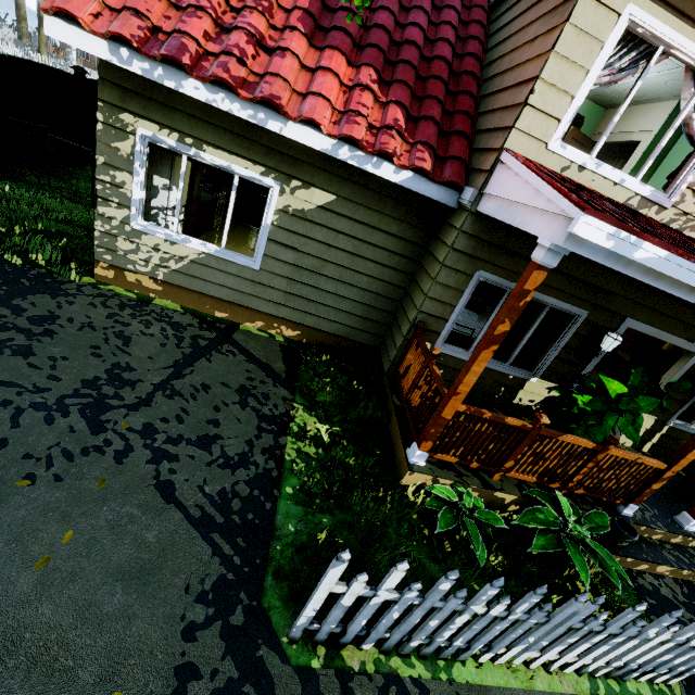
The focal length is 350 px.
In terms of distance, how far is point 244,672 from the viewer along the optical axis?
247 centimetres

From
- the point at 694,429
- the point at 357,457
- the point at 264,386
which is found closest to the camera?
the point at 357,457

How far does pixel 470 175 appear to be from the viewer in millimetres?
4863

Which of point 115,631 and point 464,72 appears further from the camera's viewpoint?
point 464,72

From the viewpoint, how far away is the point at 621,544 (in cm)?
442

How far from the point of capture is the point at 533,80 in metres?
3.96

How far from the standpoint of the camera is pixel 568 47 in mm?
3766

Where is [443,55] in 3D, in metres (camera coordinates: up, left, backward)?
(4.40, -1.45, -5.25)

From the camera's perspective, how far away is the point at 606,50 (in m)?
3.79

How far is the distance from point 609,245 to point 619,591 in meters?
4.28

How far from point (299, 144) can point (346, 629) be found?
5546 millimetres

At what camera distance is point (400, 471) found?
432 cm

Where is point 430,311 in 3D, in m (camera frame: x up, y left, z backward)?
(0.55, -1.26, -5.26)

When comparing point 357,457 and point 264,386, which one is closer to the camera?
point 357,457

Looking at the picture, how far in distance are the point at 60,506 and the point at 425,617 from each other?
10.9ft

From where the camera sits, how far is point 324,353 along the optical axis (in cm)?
643

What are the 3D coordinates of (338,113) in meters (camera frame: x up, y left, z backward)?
(3.07, 0.12, -4.55)

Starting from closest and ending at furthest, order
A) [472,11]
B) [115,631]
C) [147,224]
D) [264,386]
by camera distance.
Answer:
[115,631]
[264,386]
[147,224]
[472,11]

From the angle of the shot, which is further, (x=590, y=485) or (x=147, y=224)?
(x=147, y=224)

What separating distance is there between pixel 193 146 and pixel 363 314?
3570 mm

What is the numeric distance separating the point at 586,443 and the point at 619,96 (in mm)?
7710

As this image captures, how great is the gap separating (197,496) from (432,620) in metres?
2.31

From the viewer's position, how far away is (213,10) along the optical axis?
14.0 feet
